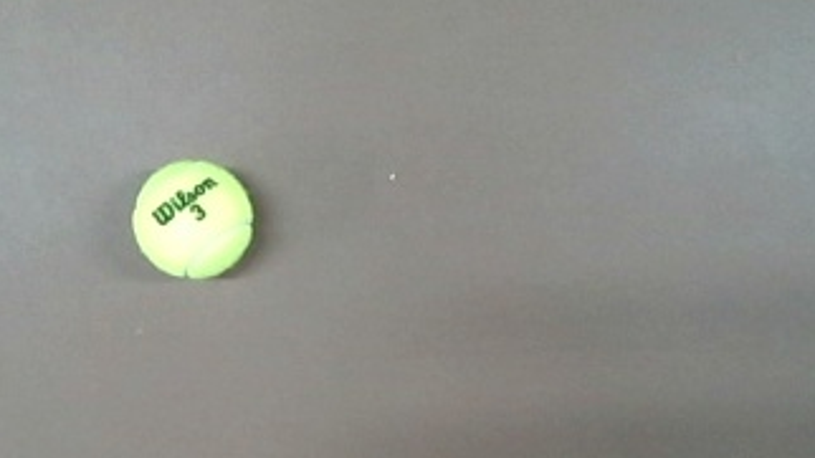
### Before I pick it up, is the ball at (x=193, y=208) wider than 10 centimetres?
No.

